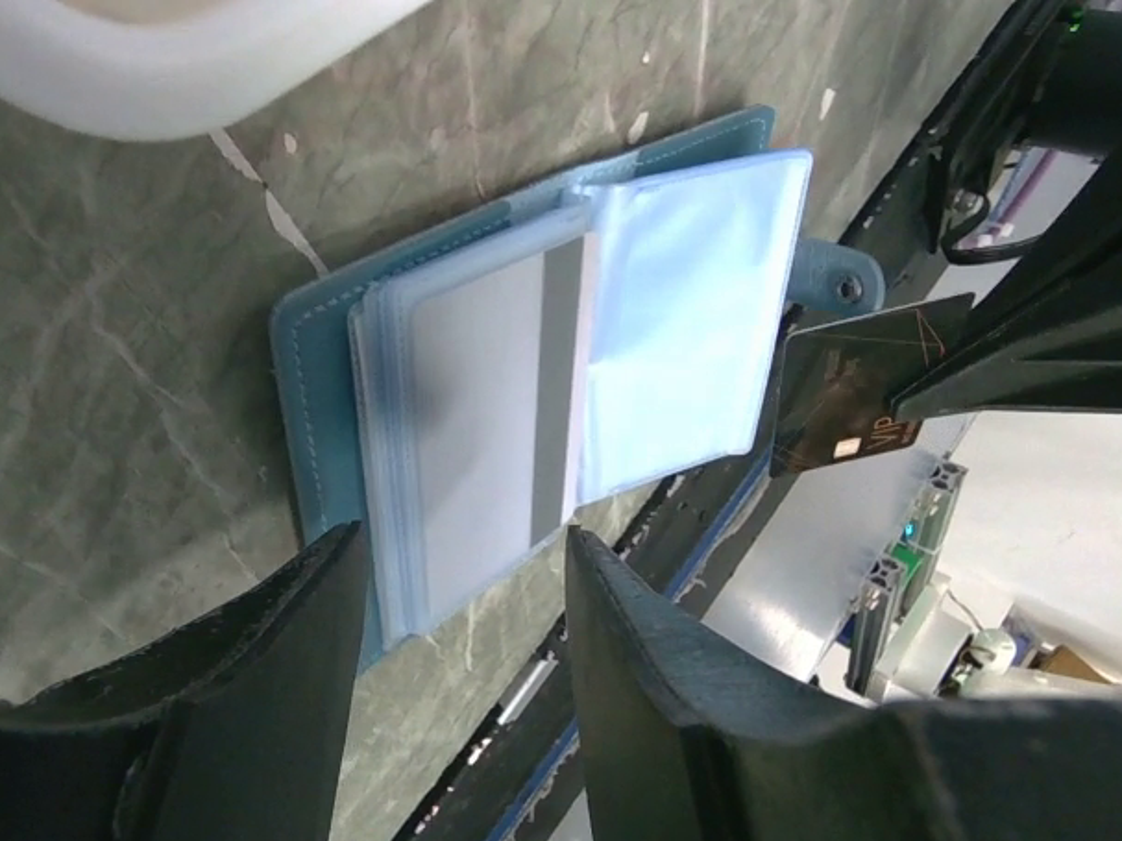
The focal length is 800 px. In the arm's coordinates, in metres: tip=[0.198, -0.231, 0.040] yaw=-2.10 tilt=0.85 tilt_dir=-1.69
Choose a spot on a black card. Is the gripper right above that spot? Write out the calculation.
Black card: at (854, 359)
Where the gripper would land: (382, 488)
Gap right in the picture ≈ 0.168 m
Gap up in the picture ≈ -0.020 m (as if seen from straight overhead; perspective puts the point's pixel above the landing spot)
Picture right, in the arm's axes = (cos(yaw), sin(yaw)) = (cos(-2.10), sin(-2.10)) = (-0.505, -0.863)
Picture up, in the arm's axes = (-sin(yaw), cos(yaw)) = (0.863, -0.505)
Move = gap right × picture right + gap up × picture up = 0.168 × (-0.505, -0.863) + (-0.020) × (0.863, -0.505) = (-0.102, -0.135) m
New position = tip + move = (0.198, -0.231) + (-0.102, -0.135) = (0.096, -0.366) m
Distance to move = √((-0.102)² + (-0.135)²) = 0.169 m
Lined up (within 0.02 m)? 0.169 ≥ 0.02, so no
